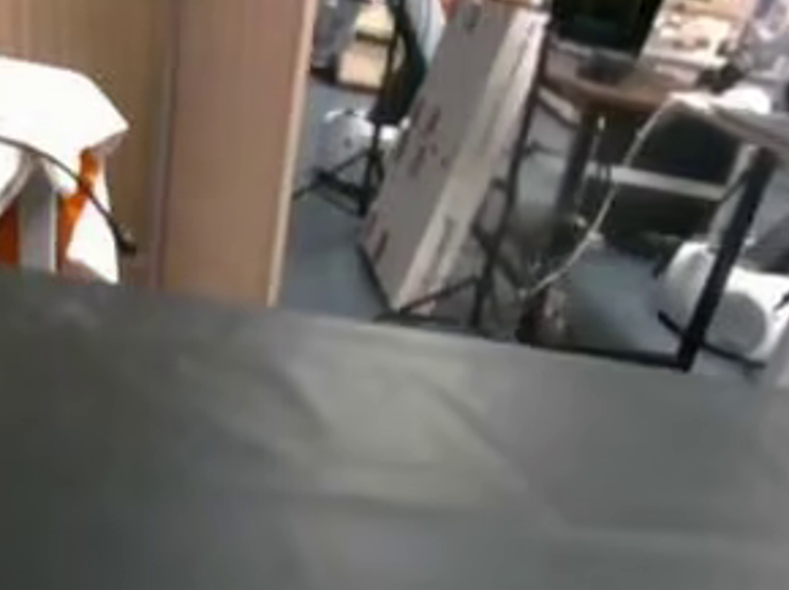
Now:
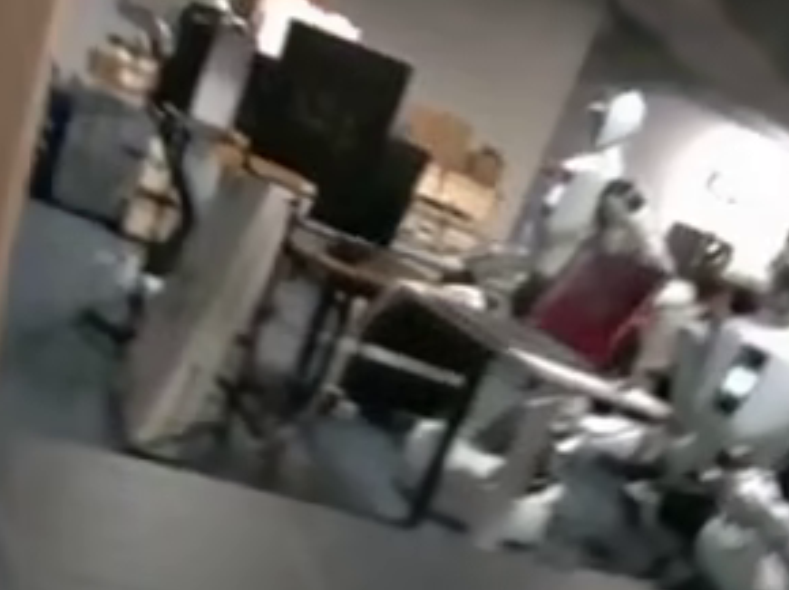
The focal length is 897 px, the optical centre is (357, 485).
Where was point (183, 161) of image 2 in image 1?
out of view
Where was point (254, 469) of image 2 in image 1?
[516, 319]
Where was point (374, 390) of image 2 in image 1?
[622, 215]
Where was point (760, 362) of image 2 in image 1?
out of view
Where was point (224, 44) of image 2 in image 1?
out of view
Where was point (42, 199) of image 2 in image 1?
hidden
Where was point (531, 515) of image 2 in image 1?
out of view
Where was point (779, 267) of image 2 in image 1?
out of view
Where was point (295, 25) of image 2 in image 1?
out of view
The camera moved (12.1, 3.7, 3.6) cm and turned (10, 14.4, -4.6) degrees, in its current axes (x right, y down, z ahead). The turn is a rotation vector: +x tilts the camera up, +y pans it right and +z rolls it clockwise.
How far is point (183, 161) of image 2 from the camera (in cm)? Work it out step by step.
Same point in image 1: out of view, so can't triangulate
Depth ≈ 347.6 cm
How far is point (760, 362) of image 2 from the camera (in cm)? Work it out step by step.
Same point in image 1: out of view, so can't triangulate
Depth ≈ 192.6 cm
